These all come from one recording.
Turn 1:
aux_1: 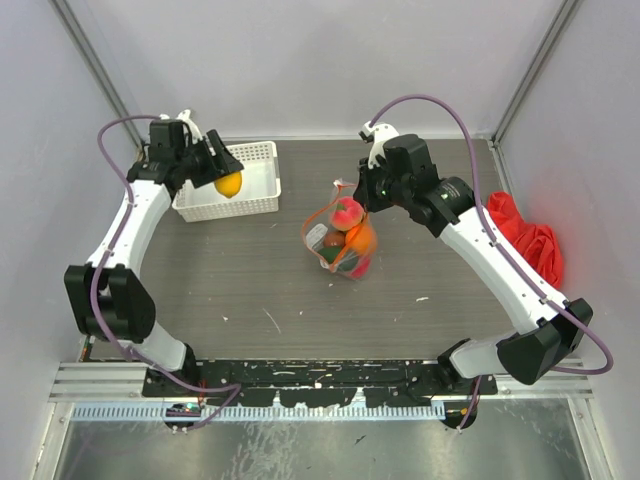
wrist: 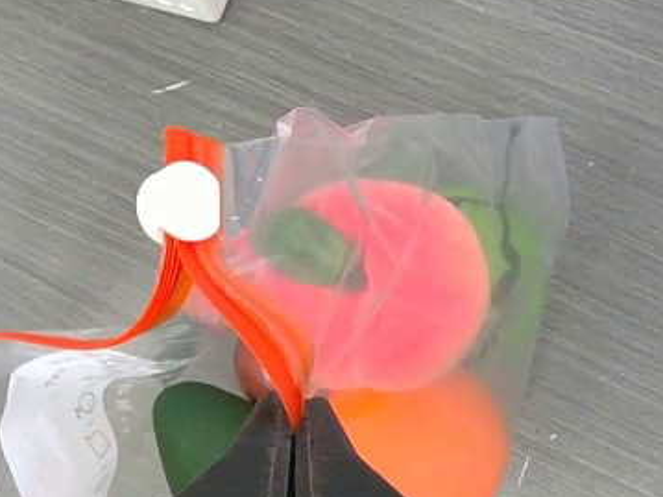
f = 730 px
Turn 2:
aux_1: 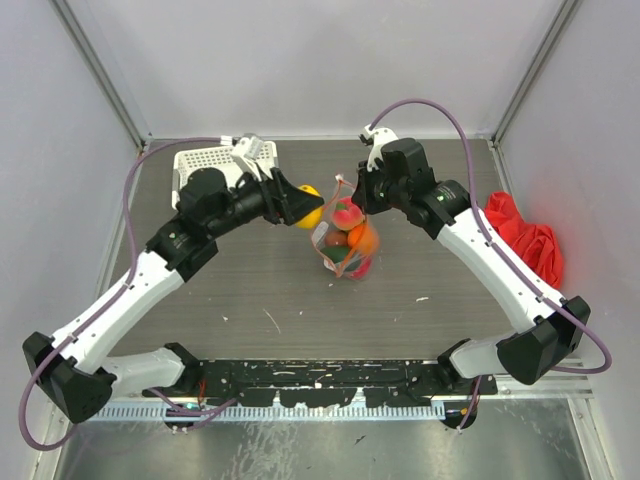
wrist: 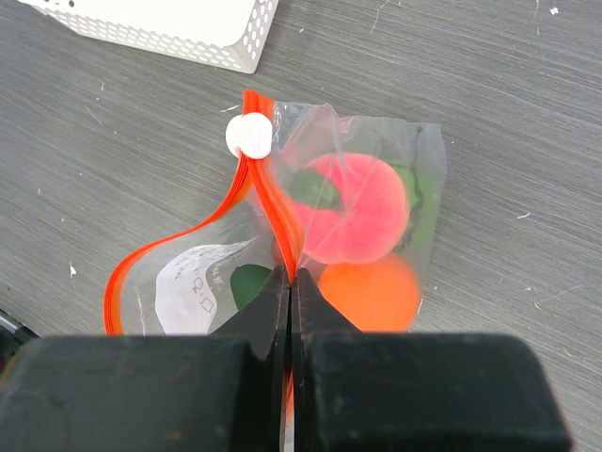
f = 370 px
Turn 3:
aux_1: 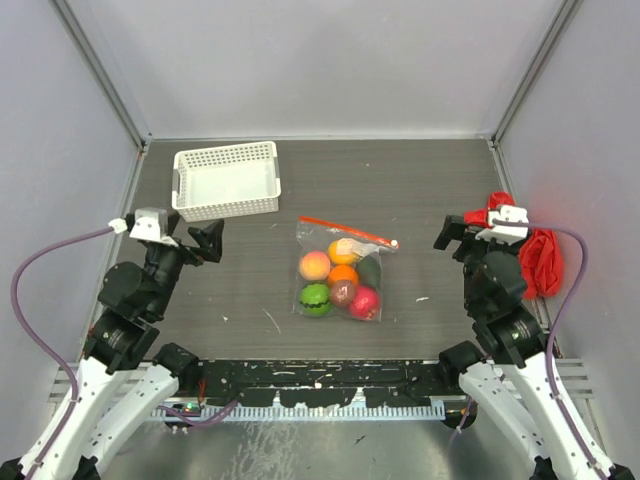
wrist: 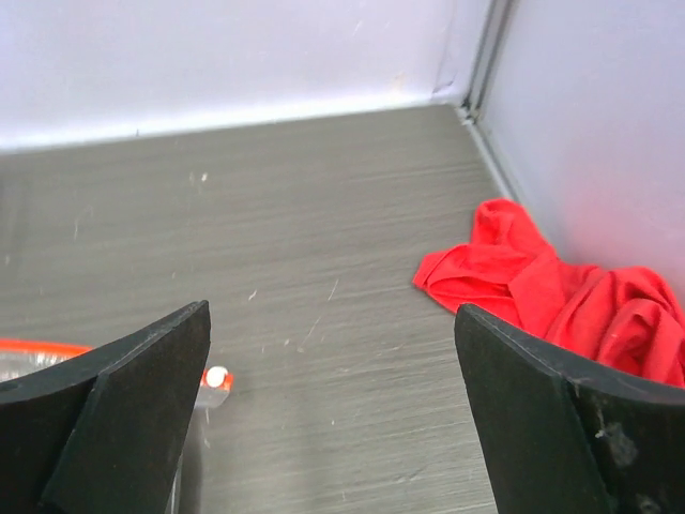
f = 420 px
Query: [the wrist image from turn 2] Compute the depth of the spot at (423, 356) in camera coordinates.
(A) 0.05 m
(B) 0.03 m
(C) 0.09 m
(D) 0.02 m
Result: B
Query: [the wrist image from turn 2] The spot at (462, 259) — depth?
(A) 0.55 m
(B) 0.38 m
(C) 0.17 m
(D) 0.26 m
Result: B
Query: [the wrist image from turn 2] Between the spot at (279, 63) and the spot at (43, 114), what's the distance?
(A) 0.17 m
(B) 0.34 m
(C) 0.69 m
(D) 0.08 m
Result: B
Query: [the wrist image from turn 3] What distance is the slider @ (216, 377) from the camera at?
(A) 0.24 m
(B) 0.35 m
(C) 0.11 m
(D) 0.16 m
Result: B
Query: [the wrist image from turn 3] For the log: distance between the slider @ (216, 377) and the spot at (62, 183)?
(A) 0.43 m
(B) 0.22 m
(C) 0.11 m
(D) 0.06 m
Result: A
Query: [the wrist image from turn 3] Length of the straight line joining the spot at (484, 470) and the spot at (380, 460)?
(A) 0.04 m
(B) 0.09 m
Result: B
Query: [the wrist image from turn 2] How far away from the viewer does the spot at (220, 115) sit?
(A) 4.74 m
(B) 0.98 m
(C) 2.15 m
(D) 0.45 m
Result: D
